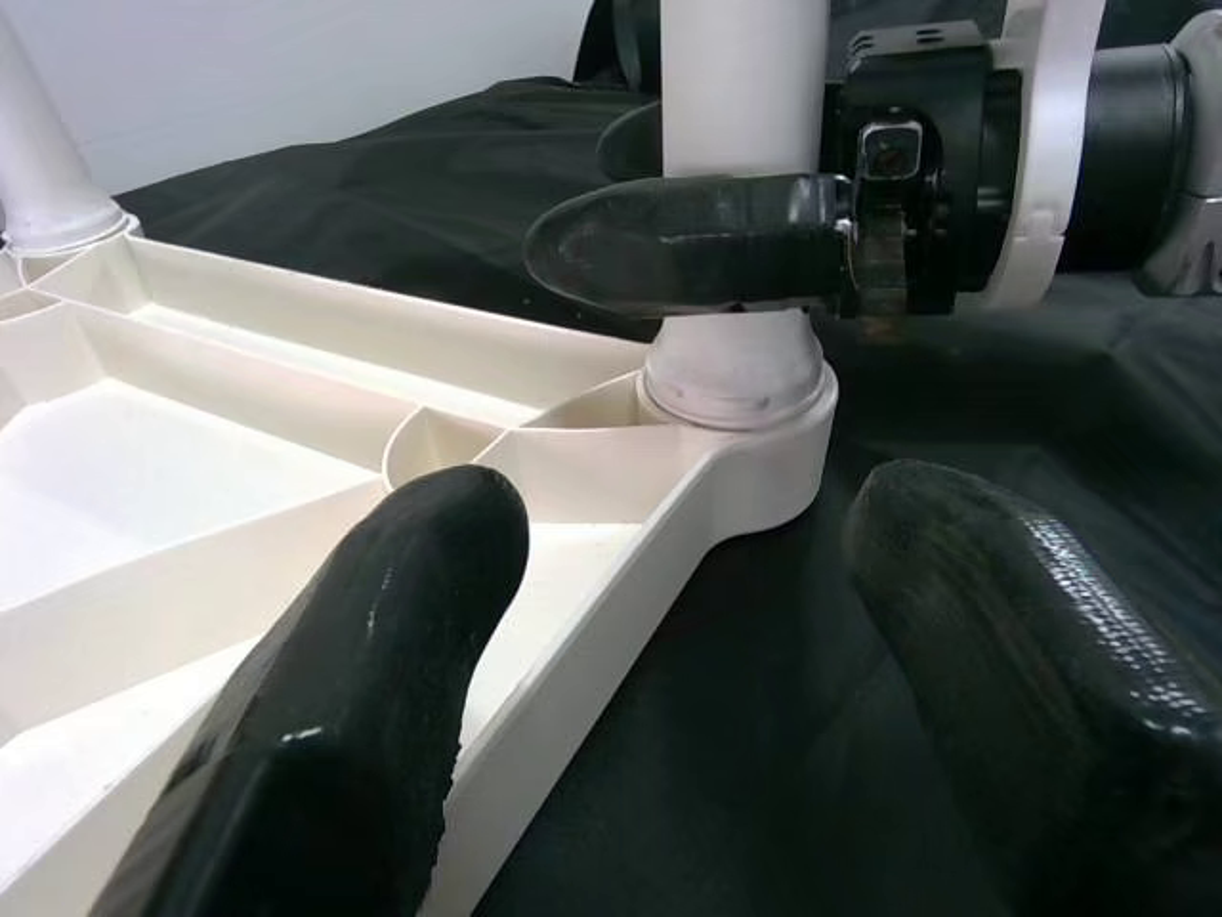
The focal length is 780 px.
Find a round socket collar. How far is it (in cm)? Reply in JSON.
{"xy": [734, 409], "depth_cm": 20.0}
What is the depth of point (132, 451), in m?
0.262
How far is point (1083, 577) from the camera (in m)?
0.067
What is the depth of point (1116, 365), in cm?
28.4
